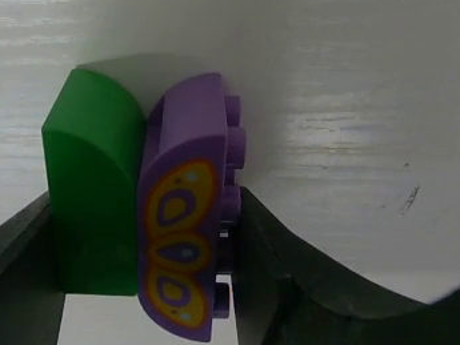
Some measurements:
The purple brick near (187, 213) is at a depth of 11.5 centimetres.
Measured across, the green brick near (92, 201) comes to 2.0 centimetres.
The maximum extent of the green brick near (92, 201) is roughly 5.5 centimetres.
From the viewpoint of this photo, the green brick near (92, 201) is 11.6 centimetres away.
